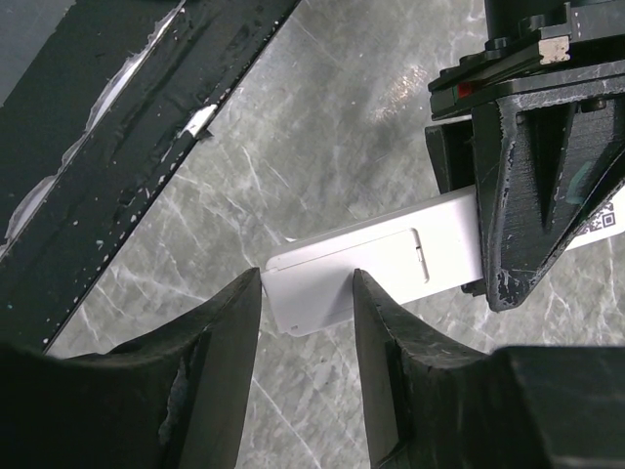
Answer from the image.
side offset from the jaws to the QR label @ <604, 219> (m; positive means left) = -0.12
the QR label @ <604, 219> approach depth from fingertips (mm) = 23
